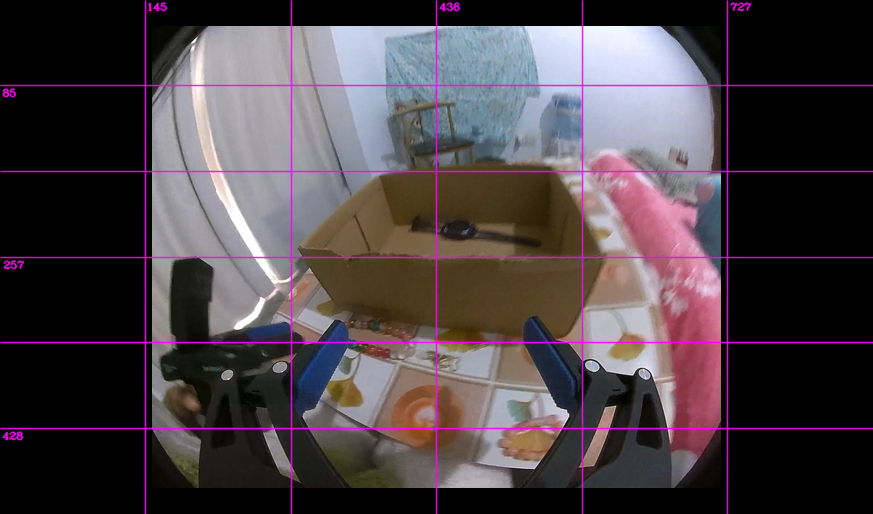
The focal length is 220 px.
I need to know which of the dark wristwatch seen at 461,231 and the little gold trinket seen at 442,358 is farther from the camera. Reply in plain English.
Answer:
Farther: the dark wristwatch
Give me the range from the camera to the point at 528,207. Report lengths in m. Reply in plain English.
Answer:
The point at 528,207 sits about 0.339m away.
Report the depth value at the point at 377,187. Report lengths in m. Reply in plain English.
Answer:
Maybe 0.367m.
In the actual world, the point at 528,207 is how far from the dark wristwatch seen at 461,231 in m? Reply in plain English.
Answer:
Approximately 0.123m.
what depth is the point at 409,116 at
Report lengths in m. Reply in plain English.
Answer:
Looks like 1.523m.
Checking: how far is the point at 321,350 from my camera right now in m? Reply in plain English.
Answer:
Close to 0.076m.
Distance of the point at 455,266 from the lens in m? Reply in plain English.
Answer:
Close to 0.165m.
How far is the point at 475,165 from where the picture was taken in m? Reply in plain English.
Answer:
The camera is 0.326m from the point at 475,165.
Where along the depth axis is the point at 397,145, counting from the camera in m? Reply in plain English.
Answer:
It's about 1.831m away.
